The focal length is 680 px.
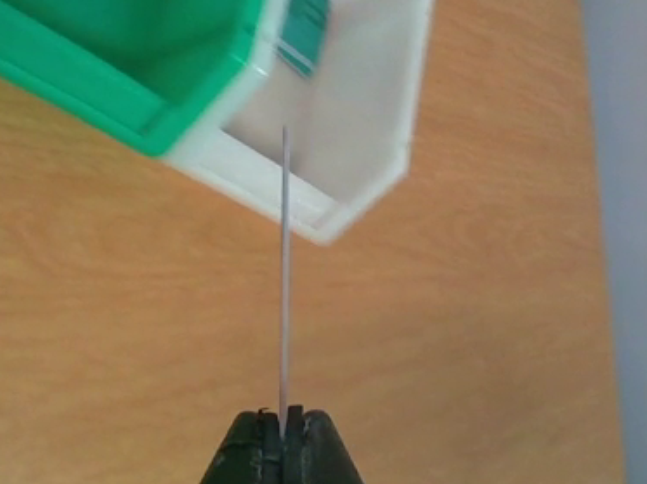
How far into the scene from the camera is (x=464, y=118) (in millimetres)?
585

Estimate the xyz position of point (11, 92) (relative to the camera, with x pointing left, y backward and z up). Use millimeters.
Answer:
(142, -296, 68)

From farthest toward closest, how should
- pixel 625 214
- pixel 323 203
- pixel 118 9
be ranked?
pixel 625 214 > pixel 323 203 > pixel 118 9

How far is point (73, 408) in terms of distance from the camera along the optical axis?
12.19 inches

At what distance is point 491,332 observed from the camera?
0.589 m

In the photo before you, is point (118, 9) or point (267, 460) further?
point (118, 9)

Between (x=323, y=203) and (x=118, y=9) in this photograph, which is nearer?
(x=118, y=9)

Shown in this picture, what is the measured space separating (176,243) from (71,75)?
110 mm

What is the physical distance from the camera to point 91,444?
31.5 cm

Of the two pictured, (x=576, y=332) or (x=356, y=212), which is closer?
(x=356, y=212)

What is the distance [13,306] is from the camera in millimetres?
292

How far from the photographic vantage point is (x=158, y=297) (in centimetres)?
34.8

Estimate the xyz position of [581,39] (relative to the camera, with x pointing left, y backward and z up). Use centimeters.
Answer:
(-29.9, -79.4, 23.6)

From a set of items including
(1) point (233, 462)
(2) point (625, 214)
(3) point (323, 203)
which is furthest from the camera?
(2) point (625, 214)

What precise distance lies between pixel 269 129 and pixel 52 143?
0.139 meters

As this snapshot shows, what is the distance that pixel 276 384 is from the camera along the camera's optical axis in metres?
0.404

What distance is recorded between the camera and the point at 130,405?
0.332 metres

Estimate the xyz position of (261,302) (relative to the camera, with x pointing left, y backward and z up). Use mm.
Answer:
(37, -400, -35)

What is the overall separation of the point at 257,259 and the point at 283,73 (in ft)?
0.390

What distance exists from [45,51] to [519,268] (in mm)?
480

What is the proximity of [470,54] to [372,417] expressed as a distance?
0.330 m

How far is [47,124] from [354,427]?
272 mm

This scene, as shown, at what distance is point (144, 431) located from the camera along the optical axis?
1.106ft
